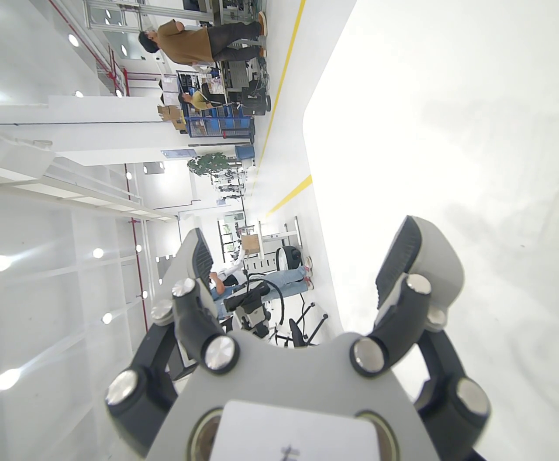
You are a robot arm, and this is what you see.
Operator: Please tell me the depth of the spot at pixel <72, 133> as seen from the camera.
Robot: Around 3.96 meters.
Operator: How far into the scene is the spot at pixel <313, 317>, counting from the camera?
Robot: Around 2.75 meters.
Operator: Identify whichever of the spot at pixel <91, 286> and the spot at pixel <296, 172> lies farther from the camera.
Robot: The spot at pixel <91, 286>.
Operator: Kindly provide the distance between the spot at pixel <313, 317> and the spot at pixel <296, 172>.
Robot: Around 2.04 meters.
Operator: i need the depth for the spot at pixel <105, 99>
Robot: Around 4.17 meters.
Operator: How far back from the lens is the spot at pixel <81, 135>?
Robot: Around 4.01 meters.
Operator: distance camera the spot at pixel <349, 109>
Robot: Around 0.33 meters.
